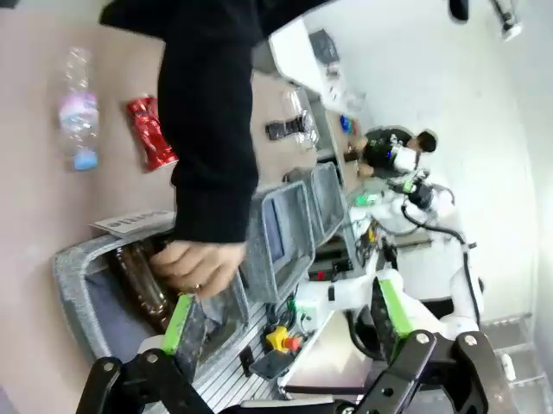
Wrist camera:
Question: In this picture, how far from the camera is the small labelled bottle at x=79, y=107?
Answer: ~323 mm.

Question: what depth is the red can at x=151, y=131 at
Answer: ~458 mm.

Question: Estimate depth: the spot at x=418, y=27.
Answer: ~2879 mm.

Question: How far away does the spot at x=352, y=235 sit from the point where this was shot?
Answer: ~2161 mm.

Question: Estimate depth: the spot at x=274, y=191.
Answer: ~632 mm.

Question: How far back from the lens is the spot at x=524, y=285?
Answer: ~3267 mm.

